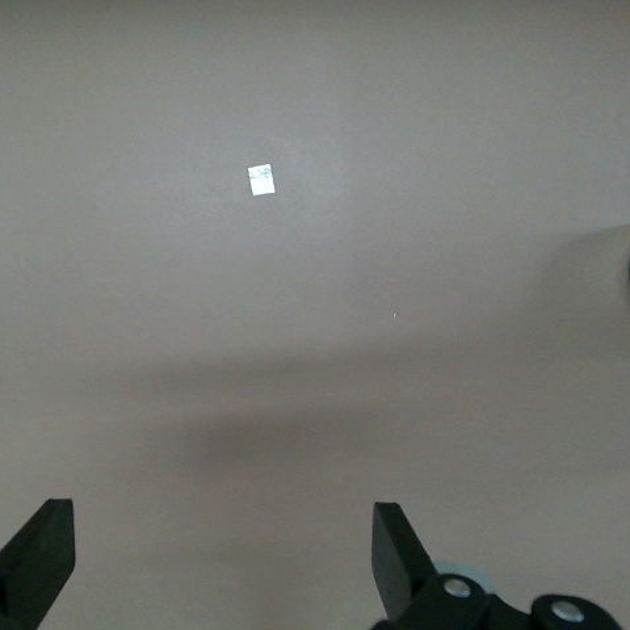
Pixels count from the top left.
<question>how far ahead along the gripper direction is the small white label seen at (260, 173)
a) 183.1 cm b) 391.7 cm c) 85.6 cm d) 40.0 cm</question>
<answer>d</answer>
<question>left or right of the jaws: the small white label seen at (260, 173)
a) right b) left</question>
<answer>a</answer>
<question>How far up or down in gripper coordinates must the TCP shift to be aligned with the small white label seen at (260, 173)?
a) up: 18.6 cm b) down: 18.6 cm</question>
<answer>a</answer>
